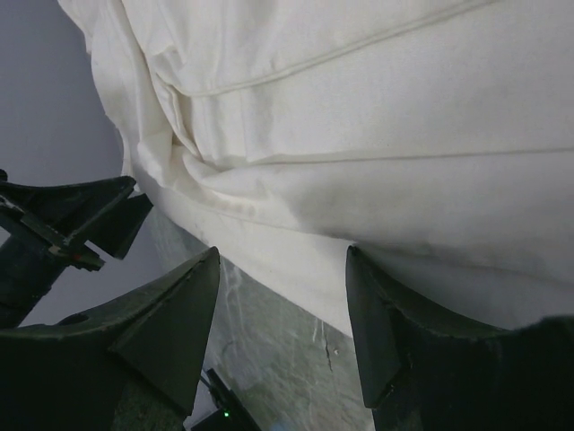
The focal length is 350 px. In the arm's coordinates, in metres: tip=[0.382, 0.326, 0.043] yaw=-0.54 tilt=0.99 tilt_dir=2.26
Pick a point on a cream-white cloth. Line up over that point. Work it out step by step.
Cream-white cloth: pixel (296, 130)
Where the gripper would land: (320, 240)
Gap right in the picture ≈ -0.018 m
Gap up in the picture ≈ 0.046 m
Picture right, in the arm's axes = (cos(yaw), sin(yaw)) = (cos(-0.54), sin(-0.54)) = (0.858, -0.514)
Picture up, in the arm's axes = (-sin(yaw), cos(yaw)) = (0.514, 0.858)
Move = gap right × picture right + gap up × picture up = -0.018 × (0.858, -0.514) + 0.046 × (0.514, 0.858) = (0.008, 0.049) m
Goal = tip + move = (0.382, 0.326) + (0.008, 0.049) = (0.390, 0.375) m
Distance to move = √(0.008² + 0.049²) = 0.050 m
Already lined up (within 0.02 m)? 0.050 ≥ 0.02, so no
